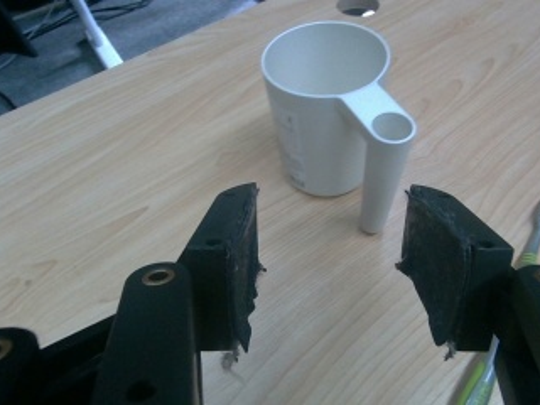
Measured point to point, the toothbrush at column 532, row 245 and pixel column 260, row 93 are 25cm apart.
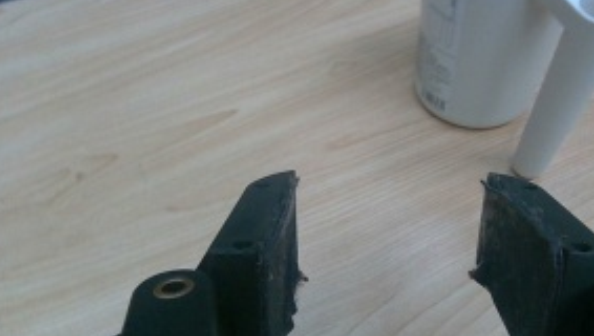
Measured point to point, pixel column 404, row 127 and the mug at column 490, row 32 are 7cm apart.
